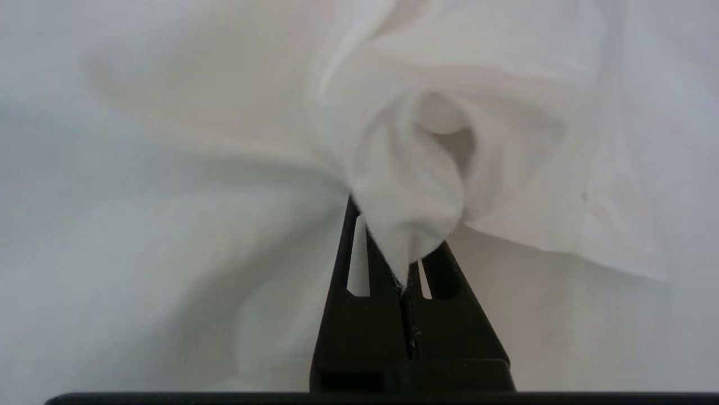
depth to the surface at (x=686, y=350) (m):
0.148
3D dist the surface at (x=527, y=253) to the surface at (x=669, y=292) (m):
0.063
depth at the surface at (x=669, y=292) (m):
0.152
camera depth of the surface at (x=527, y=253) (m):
0.155
